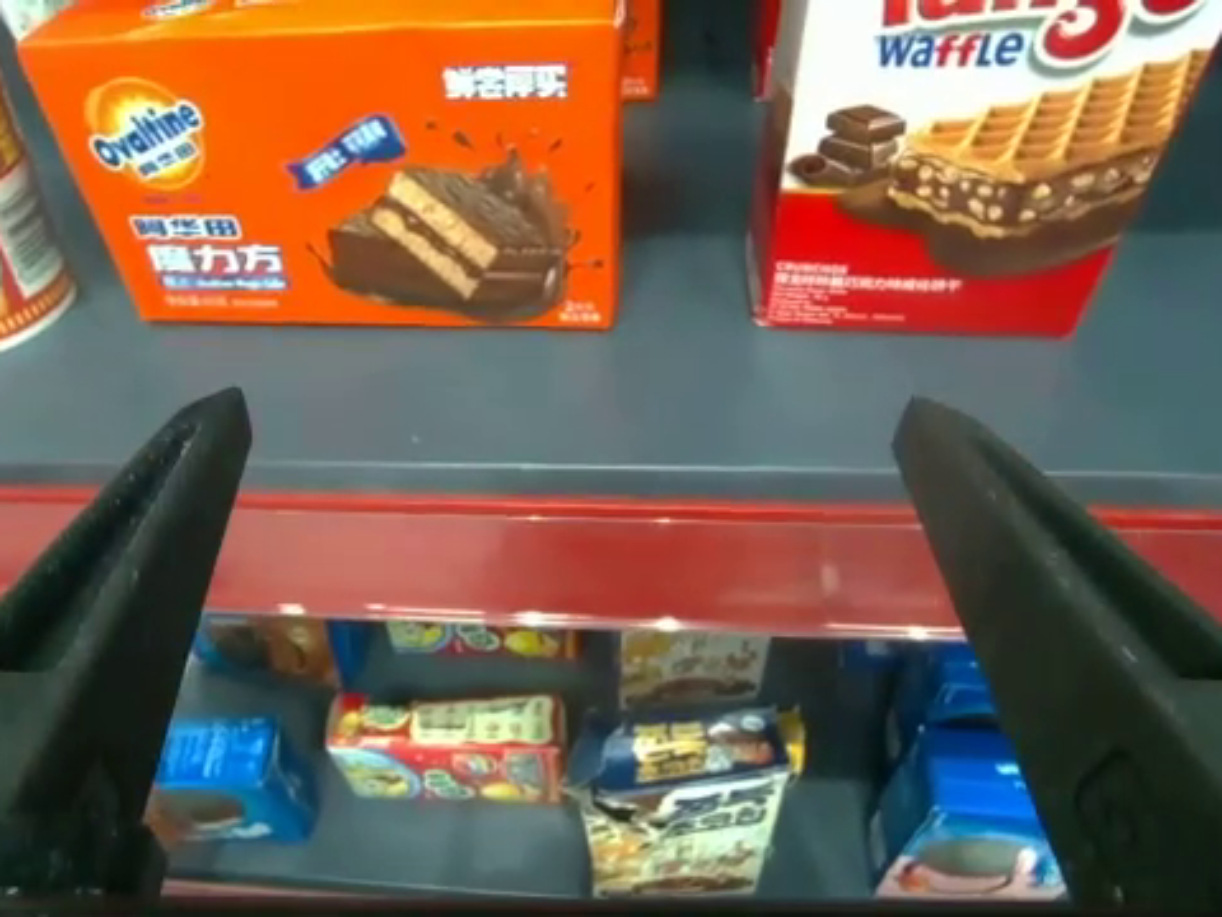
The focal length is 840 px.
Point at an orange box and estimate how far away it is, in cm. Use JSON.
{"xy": [339, 166], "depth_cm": 24.7}
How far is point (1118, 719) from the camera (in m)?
0.078
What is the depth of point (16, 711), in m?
0.072
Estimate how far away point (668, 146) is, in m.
0.361
